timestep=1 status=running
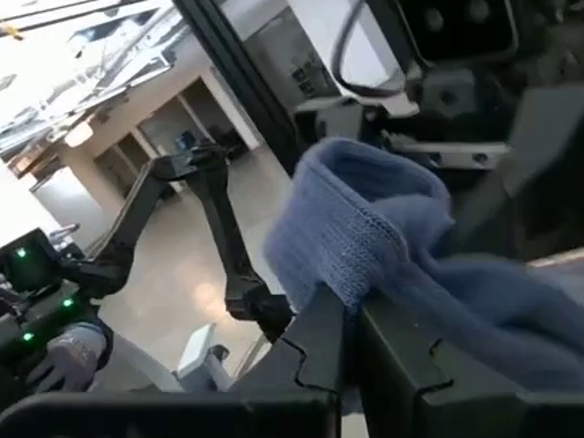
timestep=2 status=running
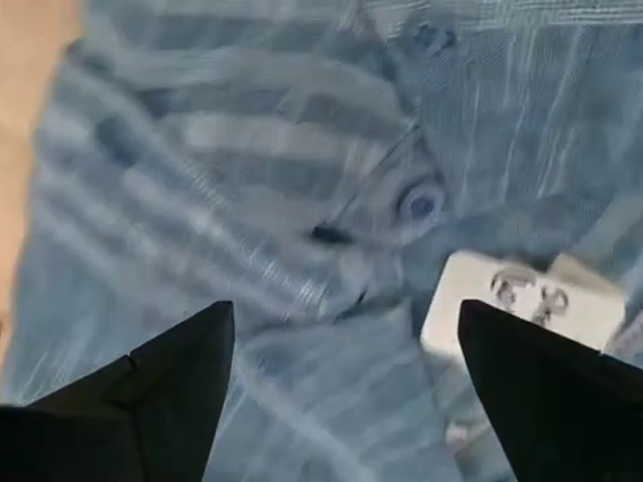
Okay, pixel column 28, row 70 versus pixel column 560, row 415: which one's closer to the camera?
pixel column 560, row 415
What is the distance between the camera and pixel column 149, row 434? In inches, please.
2.4
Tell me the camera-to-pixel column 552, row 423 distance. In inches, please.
2.8
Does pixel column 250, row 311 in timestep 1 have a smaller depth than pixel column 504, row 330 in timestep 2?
No
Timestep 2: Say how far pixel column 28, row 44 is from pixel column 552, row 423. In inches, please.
7.4
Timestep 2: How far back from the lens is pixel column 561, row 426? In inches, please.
2.8
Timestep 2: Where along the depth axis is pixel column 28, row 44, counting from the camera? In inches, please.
5.7
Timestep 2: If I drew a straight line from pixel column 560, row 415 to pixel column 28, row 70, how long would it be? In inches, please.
7.4
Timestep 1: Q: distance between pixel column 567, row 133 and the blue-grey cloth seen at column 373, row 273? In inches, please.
3.3
